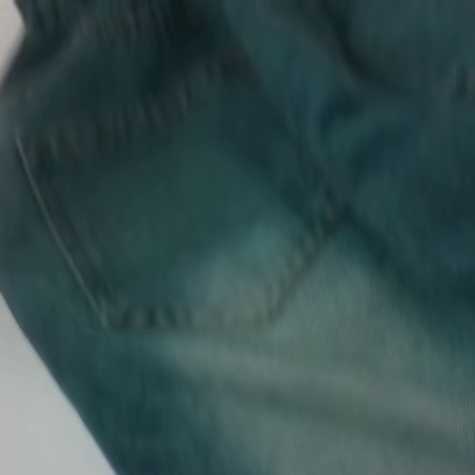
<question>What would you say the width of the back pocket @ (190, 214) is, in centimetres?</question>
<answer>Looks like 10.8 centimetres.</answer>
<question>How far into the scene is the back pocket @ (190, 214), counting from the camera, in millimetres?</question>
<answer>366 millimetres from the camera.</answer>
